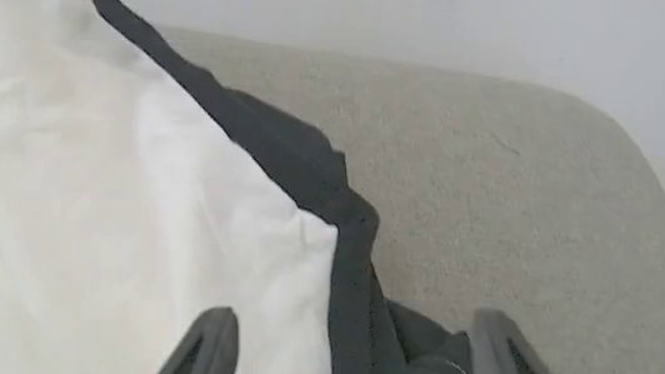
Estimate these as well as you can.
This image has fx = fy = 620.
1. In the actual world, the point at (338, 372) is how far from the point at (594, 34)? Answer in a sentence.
In the real scene, the point at (338, 372) and the point at (594, 34) are separated by 46.4 cm, point to point.
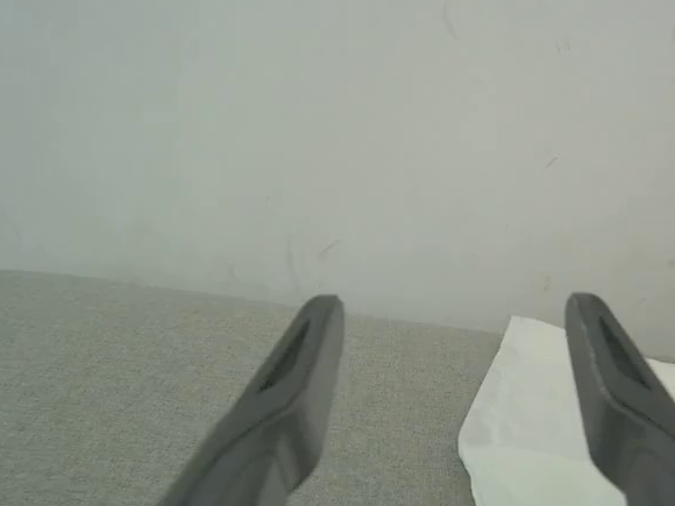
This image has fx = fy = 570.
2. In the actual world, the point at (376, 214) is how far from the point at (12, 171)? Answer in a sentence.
In the real scene, the point at (376, 214) and the point at (12, 171) are separated by 33.9 cm, point to point.
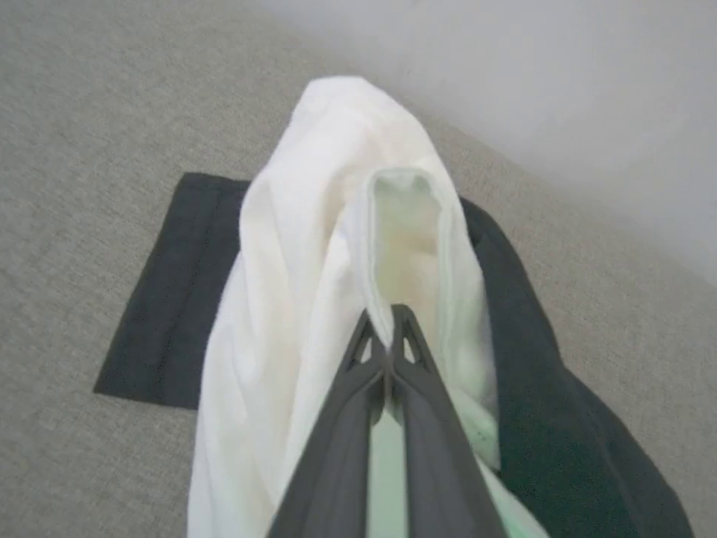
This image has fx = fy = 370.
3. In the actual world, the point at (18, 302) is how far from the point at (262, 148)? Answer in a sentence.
In the real scene, the point at (18, 302) and the point at (262, 148) are separated by 12.5 cm, point to point.
